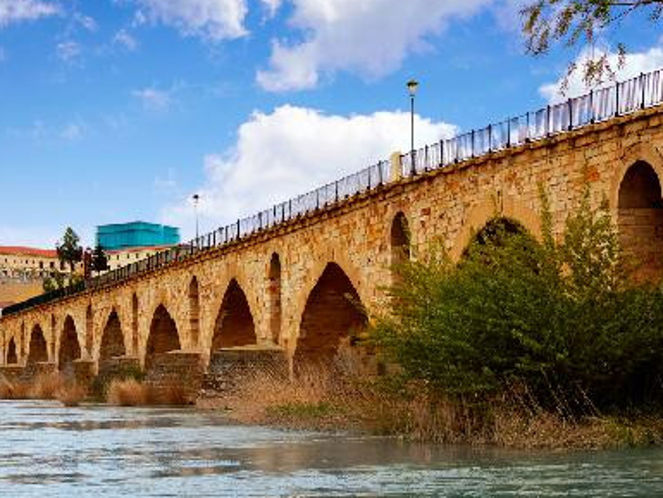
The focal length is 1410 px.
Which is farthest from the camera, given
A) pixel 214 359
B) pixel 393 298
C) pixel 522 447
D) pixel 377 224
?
pixel 214 359

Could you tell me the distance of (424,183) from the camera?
30.2m

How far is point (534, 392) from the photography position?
2038 cm

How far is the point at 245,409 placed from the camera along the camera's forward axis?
29.9 metres

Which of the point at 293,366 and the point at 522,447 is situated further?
the point at 293,366

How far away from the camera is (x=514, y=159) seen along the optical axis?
85.5ft

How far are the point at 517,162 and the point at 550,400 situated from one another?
6756 mm

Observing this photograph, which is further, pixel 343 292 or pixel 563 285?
pixel 343 292

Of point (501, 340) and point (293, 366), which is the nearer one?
point (501, 340)

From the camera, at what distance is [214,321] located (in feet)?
152

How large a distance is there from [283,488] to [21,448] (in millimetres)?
9125

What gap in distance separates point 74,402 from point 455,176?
21.0 metres

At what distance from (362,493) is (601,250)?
29.0 feet

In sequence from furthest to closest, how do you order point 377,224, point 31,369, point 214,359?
point 31,369
point 214,359
point 377,224

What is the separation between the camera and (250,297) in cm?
4265

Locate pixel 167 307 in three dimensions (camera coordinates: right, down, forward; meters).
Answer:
(-6.11, 2.19, 52.56)

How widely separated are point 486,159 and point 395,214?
5.15 metres

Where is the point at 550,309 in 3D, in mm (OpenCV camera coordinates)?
(3117, 861, 20101)

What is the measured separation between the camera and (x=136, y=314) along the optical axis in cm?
5741

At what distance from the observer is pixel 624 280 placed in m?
21.3

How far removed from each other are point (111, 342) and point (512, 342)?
150 ft

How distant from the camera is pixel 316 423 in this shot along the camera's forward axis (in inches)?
1023

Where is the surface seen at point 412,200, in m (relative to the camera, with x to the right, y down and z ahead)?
(1.76, -1.05, 30.81)
